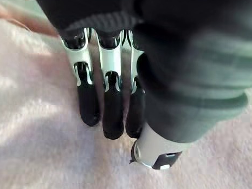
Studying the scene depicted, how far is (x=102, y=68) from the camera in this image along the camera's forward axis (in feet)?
0.481

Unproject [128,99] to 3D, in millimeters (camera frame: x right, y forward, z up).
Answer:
(3, 145, -5)

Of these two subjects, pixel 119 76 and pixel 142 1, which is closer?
pixel 142 1

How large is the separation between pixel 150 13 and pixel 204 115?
0.049 meters

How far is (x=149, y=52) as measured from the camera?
7.1cm

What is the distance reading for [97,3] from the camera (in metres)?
0.080

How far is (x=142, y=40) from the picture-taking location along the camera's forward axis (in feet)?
0.236

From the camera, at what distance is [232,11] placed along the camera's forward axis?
0.047 m

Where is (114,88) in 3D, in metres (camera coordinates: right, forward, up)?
(-0.010, 0.140, 0.005)

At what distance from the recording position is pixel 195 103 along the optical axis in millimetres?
69

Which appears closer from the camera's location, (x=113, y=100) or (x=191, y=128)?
(x=191, y=128)

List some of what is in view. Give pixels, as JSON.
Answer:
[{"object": "pink cloth", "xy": [21, 156]}]

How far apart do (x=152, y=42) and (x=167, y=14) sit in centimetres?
1.1

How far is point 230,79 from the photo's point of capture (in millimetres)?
60

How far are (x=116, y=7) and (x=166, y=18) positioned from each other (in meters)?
0.027

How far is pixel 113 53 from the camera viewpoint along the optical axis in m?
0.135

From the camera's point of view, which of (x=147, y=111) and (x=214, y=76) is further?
(x=147, y=111)
